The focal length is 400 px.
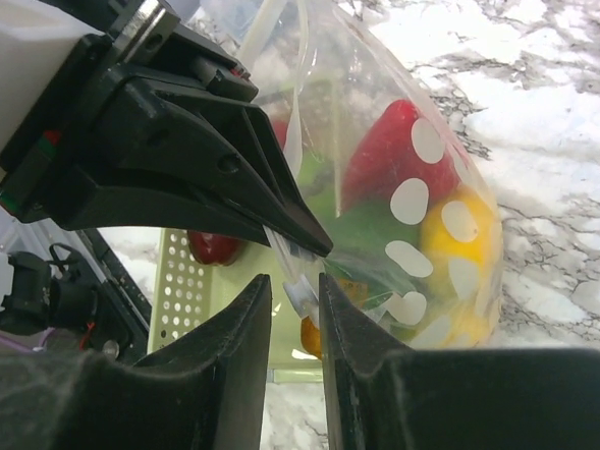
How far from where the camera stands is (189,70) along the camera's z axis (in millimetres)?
156

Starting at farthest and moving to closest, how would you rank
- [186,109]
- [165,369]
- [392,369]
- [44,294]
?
1. [44,294]
2. [186,109]
3. [165,369]
4. [392,369]

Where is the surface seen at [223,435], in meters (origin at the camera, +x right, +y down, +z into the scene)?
(-0.013, 0.037, 0.070)

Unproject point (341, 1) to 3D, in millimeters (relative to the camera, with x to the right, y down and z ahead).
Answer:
(56, -301, 535)

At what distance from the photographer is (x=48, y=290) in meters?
0.507

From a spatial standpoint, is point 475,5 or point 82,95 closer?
point 82,95

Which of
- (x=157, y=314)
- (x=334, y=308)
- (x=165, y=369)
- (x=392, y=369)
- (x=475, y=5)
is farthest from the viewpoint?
(x=475, y=5)

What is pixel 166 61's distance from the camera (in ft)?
0.485

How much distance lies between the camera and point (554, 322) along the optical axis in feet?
1.059

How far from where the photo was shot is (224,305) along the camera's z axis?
46.9 centimetres

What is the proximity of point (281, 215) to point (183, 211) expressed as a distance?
0.042m

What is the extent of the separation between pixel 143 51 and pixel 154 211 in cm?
5.3

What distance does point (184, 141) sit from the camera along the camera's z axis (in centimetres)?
12.5

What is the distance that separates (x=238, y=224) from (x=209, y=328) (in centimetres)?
7.8

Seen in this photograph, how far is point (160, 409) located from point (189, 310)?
1.378 feet

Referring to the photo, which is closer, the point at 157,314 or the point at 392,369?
the point at 392,369

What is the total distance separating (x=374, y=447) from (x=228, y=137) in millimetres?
152

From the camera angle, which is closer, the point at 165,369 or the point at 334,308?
the point at 165,369

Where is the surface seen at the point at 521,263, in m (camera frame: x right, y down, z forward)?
(0.196, 0.034, 0.347)

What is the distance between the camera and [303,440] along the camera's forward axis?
1.270 feet

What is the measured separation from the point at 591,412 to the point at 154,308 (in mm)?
423

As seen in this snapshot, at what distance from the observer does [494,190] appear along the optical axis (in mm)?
376

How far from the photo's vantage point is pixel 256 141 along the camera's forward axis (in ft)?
0.587
